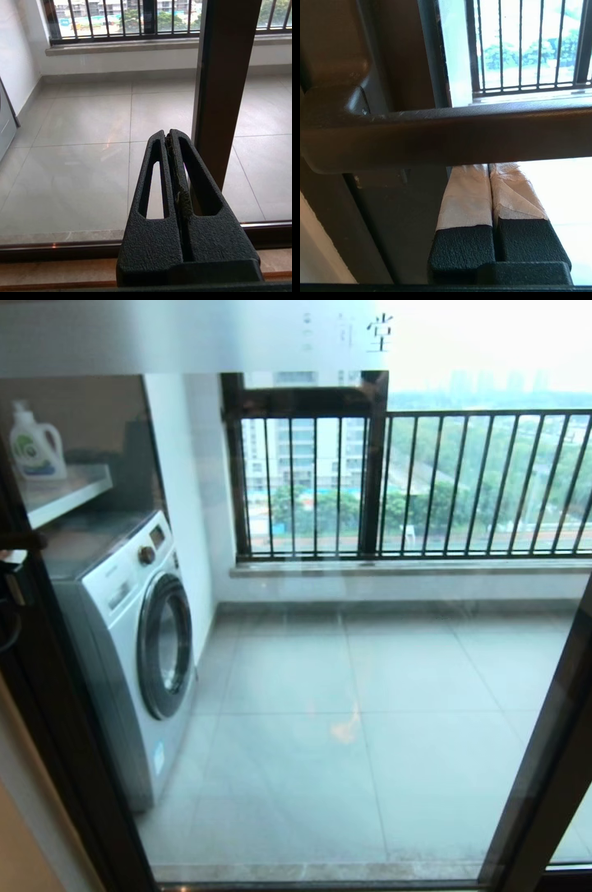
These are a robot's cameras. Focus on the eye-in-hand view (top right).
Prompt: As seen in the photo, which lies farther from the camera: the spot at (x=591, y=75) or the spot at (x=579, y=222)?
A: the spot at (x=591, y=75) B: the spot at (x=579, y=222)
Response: A: the spot at (x=591, y=75)

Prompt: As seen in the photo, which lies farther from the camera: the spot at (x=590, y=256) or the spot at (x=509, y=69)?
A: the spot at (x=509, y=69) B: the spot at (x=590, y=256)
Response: A: the spot at (x=509, y=69)

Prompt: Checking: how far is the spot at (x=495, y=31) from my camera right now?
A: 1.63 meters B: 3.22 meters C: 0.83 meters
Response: A: 1.63 meters

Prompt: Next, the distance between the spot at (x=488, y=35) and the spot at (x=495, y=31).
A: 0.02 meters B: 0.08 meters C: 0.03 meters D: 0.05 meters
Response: D: 0.05 meters

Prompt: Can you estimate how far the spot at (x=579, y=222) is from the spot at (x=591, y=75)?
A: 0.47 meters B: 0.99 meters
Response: B: 0.99 meters

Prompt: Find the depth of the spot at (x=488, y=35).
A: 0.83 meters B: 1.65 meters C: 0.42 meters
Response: B: 1.65 meters

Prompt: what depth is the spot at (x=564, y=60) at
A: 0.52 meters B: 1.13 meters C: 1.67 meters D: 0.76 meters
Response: C: 1.67 meters

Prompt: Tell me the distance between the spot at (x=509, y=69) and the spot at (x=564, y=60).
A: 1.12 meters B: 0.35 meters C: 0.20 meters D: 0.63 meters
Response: B: 0.35 meters

